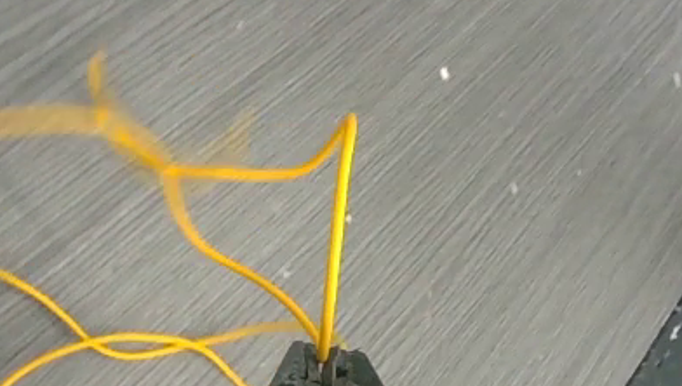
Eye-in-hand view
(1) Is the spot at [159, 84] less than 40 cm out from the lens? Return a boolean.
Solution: true
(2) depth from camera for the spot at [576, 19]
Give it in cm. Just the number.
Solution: 38
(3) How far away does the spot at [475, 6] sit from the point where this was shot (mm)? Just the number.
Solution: 336
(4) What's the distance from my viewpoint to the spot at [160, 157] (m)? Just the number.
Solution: 0.24
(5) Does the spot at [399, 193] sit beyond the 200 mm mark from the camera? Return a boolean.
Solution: true
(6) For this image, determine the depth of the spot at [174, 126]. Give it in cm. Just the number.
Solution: 24
